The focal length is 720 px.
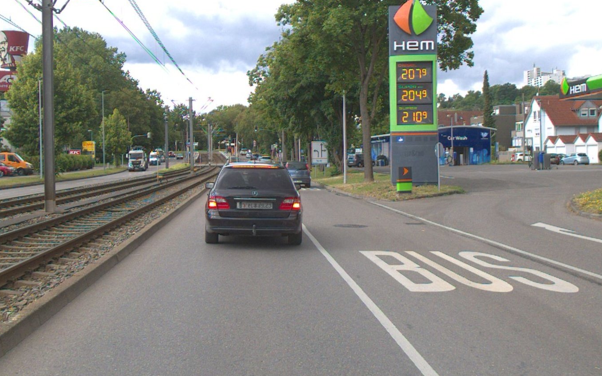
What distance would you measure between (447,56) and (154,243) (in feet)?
90.7

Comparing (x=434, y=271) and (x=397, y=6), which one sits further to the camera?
(x=397, y=6)

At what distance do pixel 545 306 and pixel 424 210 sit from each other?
48.4 feet

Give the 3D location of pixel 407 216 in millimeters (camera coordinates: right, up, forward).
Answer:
(2987, -746, 20346)

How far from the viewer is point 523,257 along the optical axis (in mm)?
11882

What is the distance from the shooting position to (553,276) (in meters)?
9.91

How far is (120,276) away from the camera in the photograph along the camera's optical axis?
9.13 meters

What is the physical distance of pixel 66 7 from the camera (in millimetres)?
19855

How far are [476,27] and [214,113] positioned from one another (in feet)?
130

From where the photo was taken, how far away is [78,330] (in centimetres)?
622

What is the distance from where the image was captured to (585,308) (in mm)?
7928

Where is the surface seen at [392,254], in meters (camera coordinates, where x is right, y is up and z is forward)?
(1.51, -1.05, 12.03)

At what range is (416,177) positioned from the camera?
103 feet

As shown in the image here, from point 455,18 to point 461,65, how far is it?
2.85 m

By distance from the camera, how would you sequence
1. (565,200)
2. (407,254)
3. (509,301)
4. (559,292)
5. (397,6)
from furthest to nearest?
(397,6)
(565,200)
(407,254)
(559,292)
(509,301)

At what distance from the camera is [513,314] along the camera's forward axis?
7364 millimetres

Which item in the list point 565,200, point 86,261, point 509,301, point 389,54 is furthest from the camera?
point 389,54

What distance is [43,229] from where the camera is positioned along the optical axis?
1466 cm

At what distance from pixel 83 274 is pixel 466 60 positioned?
106 feet

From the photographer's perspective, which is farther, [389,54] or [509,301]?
[389,54]

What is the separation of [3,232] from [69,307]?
790cm

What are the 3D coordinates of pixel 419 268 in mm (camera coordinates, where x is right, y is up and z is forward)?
(1696, -1099, 10482)

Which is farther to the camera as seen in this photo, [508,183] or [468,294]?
[508,183]
